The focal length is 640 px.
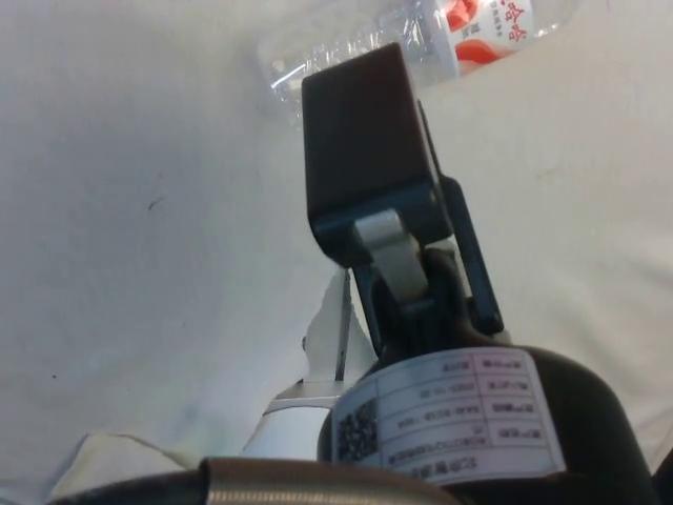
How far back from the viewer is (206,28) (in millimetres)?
401

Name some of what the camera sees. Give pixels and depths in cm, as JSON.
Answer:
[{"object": "bottle", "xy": [337, 53], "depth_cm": 42.0}]

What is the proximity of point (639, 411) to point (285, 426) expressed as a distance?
403 millimetres

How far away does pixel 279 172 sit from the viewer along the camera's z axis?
1.547 ft

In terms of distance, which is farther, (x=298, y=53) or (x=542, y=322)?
(x=542, y=322)

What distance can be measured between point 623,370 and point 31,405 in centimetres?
58.5

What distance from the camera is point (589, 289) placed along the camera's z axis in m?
0.590

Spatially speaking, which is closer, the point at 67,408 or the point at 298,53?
the point at 298,53

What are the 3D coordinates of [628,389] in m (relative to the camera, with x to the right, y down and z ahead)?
(0.311, 0.135, 0.693)

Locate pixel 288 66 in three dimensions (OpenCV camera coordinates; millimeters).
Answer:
(-33, -129, 422)

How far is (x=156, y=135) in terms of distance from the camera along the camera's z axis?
441 millimetres

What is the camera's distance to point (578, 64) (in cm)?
44.8

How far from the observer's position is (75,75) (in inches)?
16.09

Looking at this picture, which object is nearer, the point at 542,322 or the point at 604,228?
the point at 604,228

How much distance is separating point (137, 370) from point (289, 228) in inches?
8.17

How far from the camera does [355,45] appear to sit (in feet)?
1.373

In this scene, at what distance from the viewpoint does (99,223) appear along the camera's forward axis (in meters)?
0.481

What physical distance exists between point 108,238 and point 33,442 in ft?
0.884
